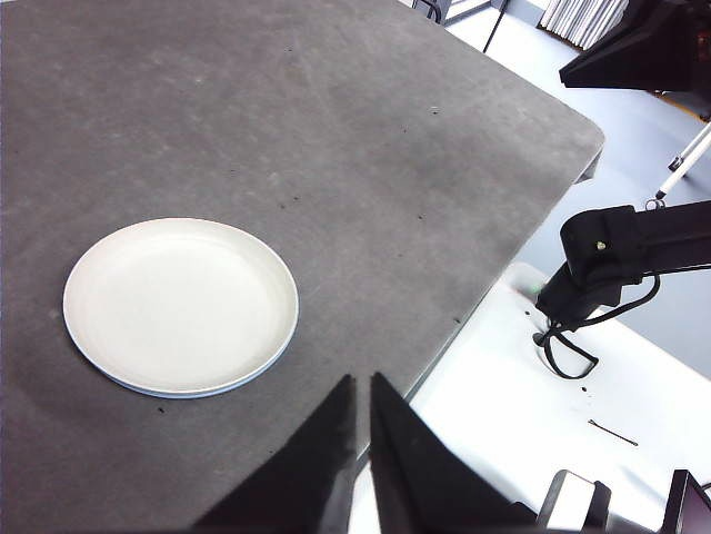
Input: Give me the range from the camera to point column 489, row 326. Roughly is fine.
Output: 58 cm
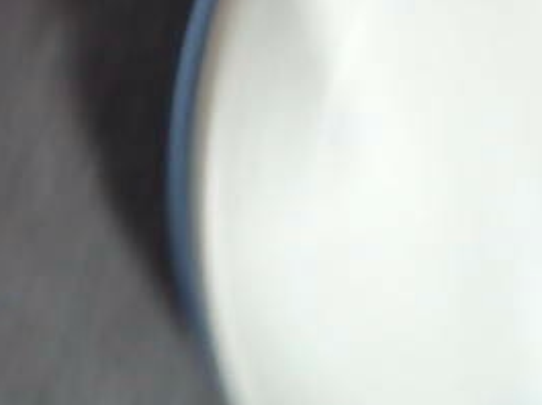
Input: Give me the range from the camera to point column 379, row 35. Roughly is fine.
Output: 21 cm
